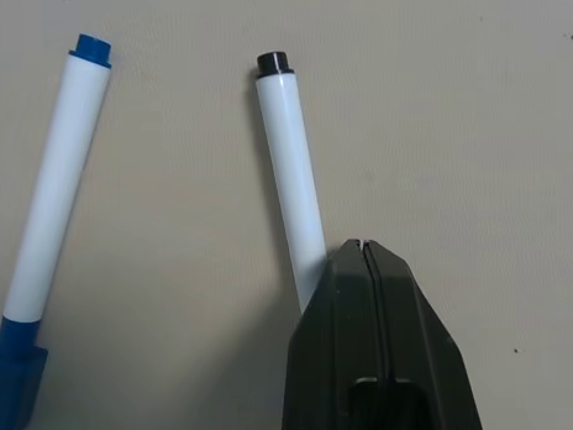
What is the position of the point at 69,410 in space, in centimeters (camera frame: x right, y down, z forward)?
(-6.3, 5.7, 14.4)

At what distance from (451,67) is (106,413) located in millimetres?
139

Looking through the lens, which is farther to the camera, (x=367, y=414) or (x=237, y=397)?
(x=237, y=397)

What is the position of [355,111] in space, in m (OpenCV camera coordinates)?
(0.019, -0.028, 0.132)

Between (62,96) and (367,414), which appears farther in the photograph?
(62,96)

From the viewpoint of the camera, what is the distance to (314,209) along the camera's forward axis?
13.0cm

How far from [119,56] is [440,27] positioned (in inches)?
3.37

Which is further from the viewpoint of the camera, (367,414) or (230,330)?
(230,330)

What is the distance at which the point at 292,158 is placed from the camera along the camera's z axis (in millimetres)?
126

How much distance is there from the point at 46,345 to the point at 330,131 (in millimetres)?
101

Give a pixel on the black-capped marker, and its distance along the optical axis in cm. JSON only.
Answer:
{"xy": [288, 168], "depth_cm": 12.7}

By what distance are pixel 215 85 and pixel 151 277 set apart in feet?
0.183

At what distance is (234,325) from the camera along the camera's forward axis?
0.457 feet

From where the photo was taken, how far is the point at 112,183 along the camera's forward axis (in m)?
0.136

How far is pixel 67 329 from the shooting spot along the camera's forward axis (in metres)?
0.141

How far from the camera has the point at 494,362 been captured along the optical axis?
5.44 inches

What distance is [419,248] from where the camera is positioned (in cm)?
13.5

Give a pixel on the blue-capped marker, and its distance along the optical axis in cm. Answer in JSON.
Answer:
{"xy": [36, 256], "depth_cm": 13.3}

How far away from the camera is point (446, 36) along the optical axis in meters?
0.129
